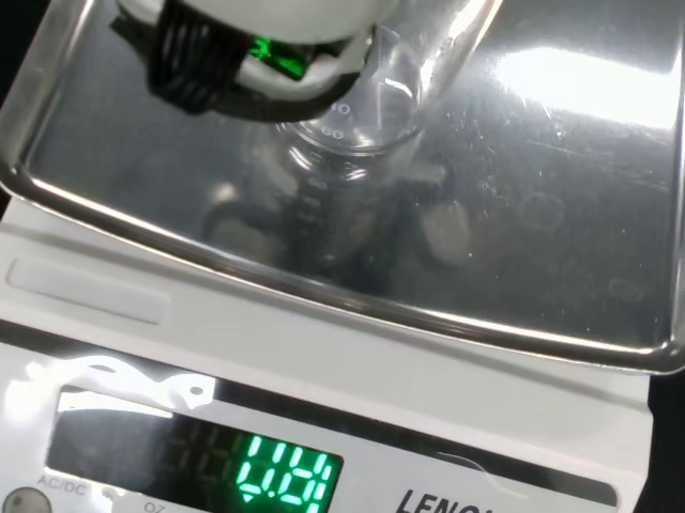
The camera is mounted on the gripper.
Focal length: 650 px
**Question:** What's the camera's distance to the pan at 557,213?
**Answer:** It's about 18.5 cm away.

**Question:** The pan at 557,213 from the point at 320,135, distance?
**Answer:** Approximately 7.0 cm.

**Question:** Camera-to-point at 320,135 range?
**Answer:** 18.2 cm from the camera.

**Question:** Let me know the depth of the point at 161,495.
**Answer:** Its depth is about 17.9 cm.

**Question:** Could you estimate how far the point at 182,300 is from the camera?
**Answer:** The point at 182,300 sits about 17.7 cm away.

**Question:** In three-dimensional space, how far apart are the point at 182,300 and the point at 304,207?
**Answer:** Straight line: 4.2 cm.

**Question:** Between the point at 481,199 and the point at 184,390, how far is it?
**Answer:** It's about 9.7 cm.

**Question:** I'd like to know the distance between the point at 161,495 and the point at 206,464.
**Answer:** approx 1.5 cm

